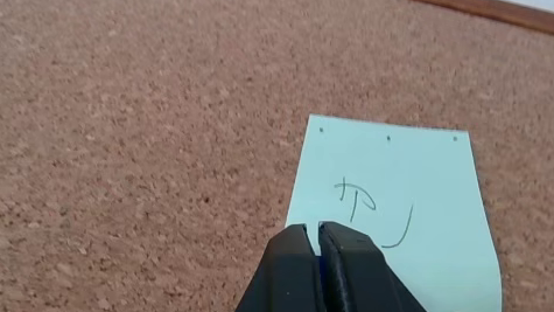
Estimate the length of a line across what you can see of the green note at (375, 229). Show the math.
True size ≈ 5.5 cm
Endpoints: (286, 220), (494, 243)
Size in the image = √((494 − 286)² + (243 − 220)²) = 209 px
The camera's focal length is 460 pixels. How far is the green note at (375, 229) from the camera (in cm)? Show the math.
Distance = focal length × true size ÷ size in the image = 460 × 5.5 ÷ 209 = 12.1 cm
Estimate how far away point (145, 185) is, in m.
0.129
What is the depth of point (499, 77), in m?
0.174
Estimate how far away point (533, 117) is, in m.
0.158
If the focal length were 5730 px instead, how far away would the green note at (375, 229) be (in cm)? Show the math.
Distance = focal length × true size ÷ size in the image = 5730 × 5.5 ÷ 209 = 150.8 cm
